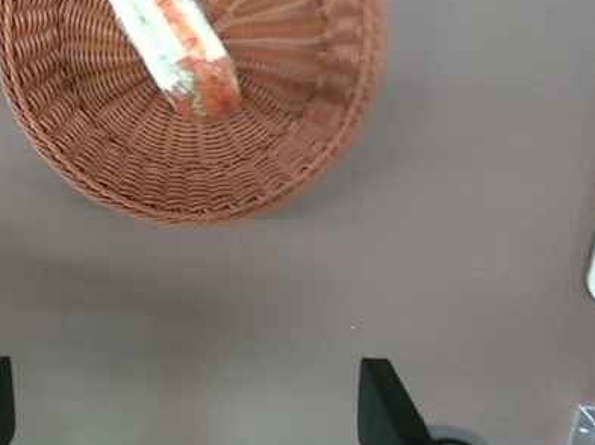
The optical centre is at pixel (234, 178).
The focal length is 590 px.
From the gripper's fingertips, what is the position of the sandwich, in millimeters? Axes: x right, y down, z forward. -30, -145, 220
